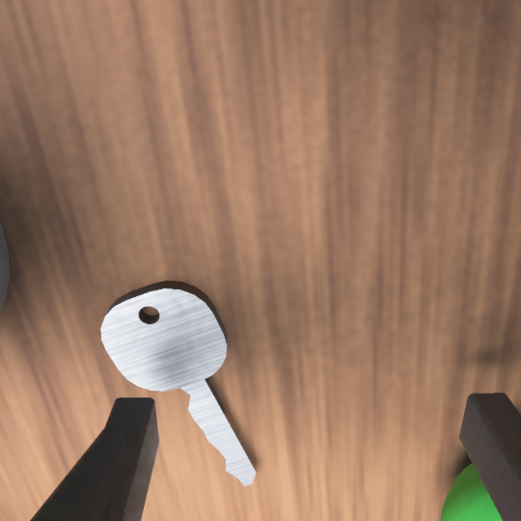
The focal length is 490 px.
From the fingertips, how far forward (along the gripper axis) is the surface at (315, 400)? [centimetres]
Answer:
About 1.6 centimetres
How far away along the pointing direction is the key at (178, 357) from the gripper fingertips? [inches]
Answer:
About 0.5 inches
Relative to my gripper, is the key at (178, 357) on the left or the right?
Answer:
Left
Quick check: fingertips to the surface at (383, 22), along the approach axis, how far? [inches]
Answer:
About 0.5 inches
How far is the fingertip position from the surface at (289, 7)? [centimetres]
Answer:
About 6.8 centimetres
